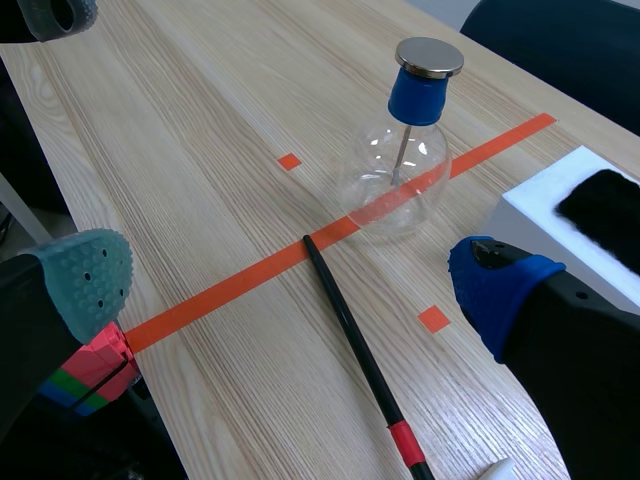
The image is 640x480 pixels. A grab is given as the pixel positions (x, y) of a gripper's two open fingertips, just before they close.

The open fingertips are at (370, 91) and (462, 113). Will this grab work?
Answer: Yes

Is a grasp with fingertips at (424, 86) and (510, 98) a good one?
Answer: No

